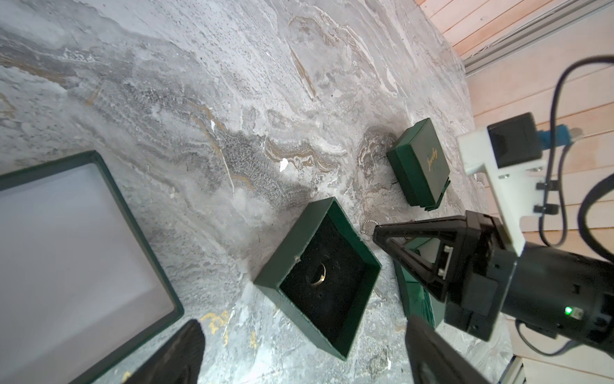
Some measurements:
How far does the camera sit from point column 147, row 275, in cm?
It's about 12.5 cm away.
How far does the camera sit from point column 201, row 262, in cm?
It's about 14.3 cm away.
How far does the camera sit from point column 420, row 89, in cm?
It's about 41.0 cm away.
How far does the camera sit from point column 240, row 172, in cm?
It's about 17.0 cm away.
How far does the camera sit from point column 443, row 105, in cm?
It's about 47.9 cm away.
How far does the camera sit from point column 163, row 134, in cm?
It's about 14.1 cm away.
